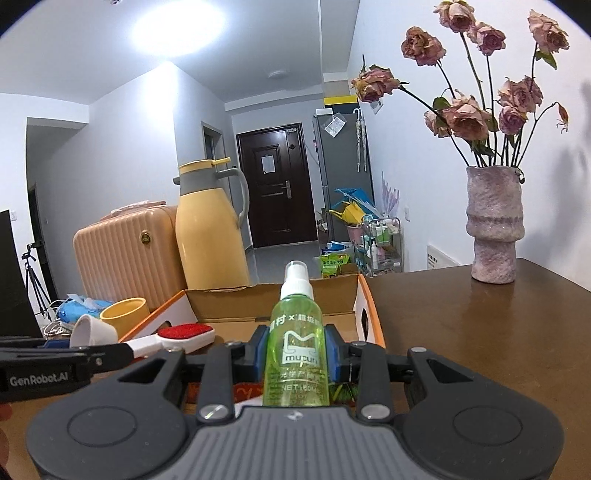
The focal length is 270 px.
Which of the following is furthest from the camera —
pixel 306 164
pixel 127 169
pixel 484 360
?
pixel 306 164

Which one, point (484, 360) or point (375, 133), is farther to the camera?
point (375, 133)

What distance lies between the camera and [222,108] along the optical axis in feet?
13.211

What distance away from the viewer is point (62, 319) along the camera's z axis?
0.449 m

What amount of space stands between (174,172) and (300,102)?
280.9 cm

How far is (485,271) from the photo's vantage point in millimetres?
481

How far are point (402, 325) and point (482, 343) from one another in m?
0.134

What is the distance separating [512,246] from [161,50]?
10.742ft

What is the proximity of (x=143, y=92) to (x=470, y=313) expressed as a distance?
3509 millimetres

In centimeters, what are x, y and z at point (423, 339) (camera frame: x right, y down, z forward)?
(18.1, 10.5, 35.4)

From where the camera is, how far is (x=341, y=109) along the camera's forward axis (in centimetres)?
278.3

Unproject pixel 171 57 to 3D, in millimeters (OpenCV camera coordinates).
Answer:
(-1393, -2332, 2165)

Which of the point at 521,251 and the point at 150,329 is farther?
the point at 521,251

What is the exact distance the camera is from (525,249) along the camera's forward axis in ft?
1.883

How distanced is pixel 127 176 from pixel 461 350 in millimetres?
3354

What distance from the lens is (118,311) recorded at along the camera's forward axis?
1.474 feet

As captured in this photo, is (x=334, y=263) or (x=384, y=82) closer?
(x=384, y=82)

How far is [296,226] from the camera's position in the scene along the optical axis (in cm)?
482.6

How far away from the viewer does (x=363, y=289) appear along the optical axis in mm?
399

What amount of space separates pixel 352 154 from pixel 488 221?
268.0 cm

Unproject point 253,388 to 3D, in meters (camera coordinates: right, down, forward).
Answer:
(-0.043, 0.121, 0.253)

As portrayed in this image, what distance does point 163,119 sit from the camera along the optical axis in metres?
2.416

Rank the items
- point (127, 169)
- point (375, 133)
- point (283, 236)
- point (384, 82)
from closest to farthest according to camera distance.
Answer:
point (384, 82)
point (375, 133)
point (127, 169)
point (283, 236)
